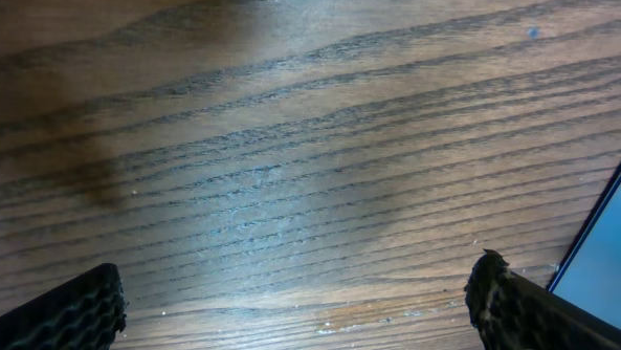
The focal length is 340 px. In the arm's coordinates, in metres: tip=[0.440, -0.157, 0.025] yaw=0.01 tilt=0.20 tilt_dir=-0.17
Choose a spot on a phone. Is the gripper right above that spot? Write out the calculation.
Phone: pixel (584, 283)
Going straight down, the gripper lands at: (267, 217)
Offset right in the picture ≈ 0.162 m
Offset up in the picture ≈ -0.060 m
Picture right, in the arm's axes = (cos(yaw), sin(yaw)) = (cos(0.01), sin(0.01)) = (1.000, 0.010)
Picture up, in the arm's axes = (-sin(yaw), cos(yaw)) = (-0.010, 1.000)
Move = offset right × picture right + offset up × picture up = 0.162 × (1.000, 0.010) + (-0.060) × (-0.010, 1.000) = (0.163, -0.058) m
Goal = tip + move = (0.440, -0.157) + (0.163, -0.058) = (0.603, -0.215) m
Distance to move = √(0.163² + (-0.058)²) = 0.173 m
Lined up (within 0.02 m)? 0.173 ≥ 0.02, so no
